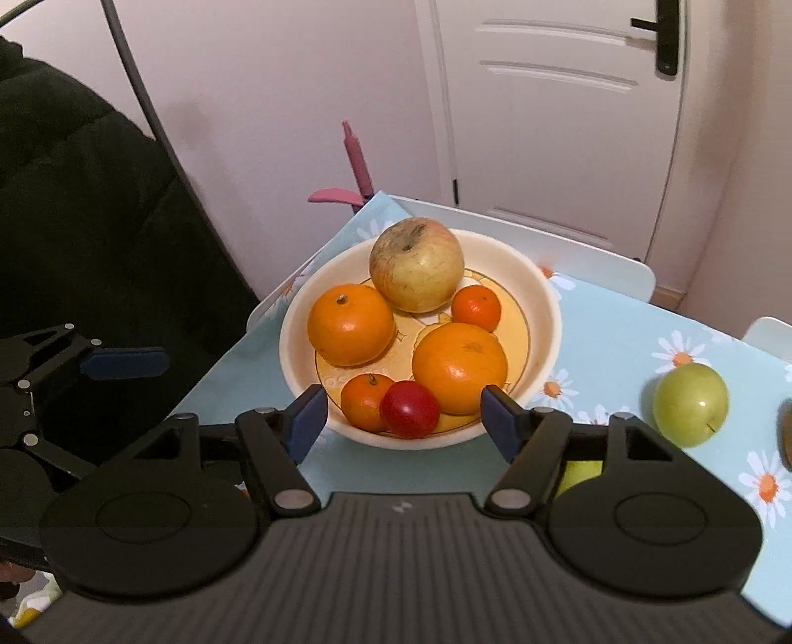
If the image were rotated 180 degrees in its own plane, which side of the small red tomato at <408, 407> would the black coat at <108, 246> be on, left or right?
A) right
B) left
A)
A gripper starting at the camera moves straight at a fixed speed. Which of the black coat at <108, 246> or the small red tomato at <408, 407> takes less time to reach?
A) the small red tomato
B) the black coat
A)
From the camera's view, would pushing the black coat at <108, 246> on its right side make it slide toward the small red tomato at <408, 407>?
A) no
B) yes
A)
